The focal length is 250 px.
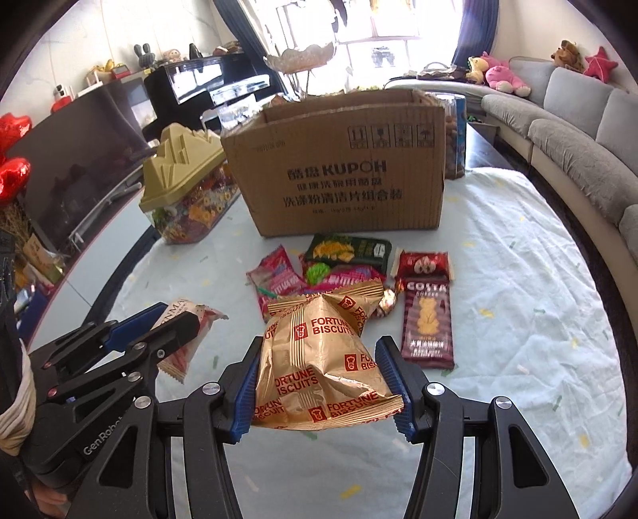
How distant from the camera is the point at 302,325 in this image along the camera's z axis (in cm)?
9.4

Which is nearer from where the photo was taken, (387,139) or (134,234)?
(387,139)

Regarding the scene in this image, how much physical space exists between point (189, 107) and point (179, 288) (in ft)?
5.361

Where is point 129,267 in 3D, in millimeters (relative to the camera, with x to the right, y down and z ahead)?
(-1003, -40, 989)

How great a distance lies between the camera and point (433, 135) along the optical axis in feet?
0.596

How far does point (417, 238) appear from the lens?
0.265m

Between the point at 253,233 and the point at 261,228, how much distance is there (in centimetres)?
3.7

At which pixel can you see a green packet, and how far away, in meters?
(347,250), 0.248 meters

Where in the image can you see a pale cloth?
[538, 319]

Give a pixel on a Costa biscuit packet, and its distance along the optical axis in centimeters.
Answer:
[427,323], 18.6 centimeters

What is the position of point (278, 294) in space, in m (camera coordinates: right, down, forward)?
(-0.042, 0.019, 0.236)

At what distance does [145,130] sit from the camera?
1.320 m

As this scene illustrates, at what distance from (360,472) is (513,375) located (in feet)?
0.458

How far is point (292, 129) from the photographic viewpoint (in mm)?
202

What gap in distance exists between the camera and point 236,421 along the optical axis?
64mm

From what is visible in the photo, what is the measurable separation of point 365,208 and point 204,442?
0.256 meters

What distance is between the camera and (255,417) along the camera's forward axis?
80 millimetres

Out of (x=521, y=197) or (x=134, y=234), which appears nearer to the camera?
(x=521, y=197)

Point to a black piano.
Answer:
[207, 88]

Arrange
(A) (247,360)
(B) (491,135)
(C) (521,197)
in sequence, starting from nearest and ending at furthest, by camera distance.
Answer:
(A) (247,360), (C) (521,197), (B) (491,135)

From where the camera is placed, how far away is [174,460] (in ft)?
0.467
